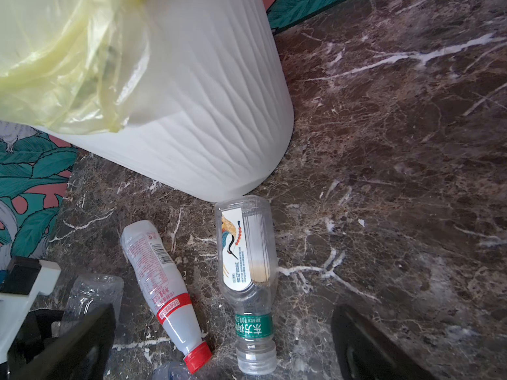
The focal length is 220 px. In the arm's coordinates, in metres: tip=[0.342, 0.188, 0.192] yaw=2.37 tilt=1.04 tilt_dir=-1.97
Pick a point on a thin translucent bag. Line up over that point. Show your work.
Thin translucent bag: at (38, 57)
Spot straight below the gripper: (312, 311)
Error right in the picture: about -0.058 m
Error up in the picture: about 0.105 m
Picture right, in the arm's axes = (cos(yaw), sin(yaw)) = (cos(2.37), sin(2.37)) = (-0.717, 0.697)
Picture up, in the arm's axes = (-sin(yaw), cos(yaw)) = (-0.697, -0.717)
Move = error right * picture right + error up * picture up = -0.058 * (-0.717, 0.697) + 0.105 * (-0.697, -0.717) = (-0.032, -0.116) m
Target = tip + move = (0.342, 0.188) + (-0.032, -0.116) = (0.310, 0.072) m
Distance to move = sqrt((-0.032)^2 + (-0.116)^2) = 0.120 m
Already lined up (within 0.02 m)? 0.120 >= 0.02, so no
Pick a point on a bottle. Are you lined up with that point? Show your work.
Bottle: at (162, 284)
Spot straight below the gripper: (312, 311)
Error right in the picture: about -0.171 m
Error up in the picture: about 0.028 m
Picture right, in the arm's axes = (cos(yaw), sin(yaw)) = (cos(2.37), sin(2.37)) = (-0.717, 0.697)
Picture up, in the arm's axes = (-sin(yaw), cos(yaw)) = (-0.697, -0.717)
Move = error right * picture right + error up * picture up = -0.171 * (-0.717, 0.697) + 0.028 * (-0.697, -0.717) = (0.103, -0.139) m
Target = tip + move = (0.342, 0.188) + (0.103, -0.139) = (0.445, 0.049) m
Distance to move = sqrt(0.103^2 + (-0.139)^2) = 0.173 m
Lined up (within 0.02 m)? 0.173 >= 0.02, so no
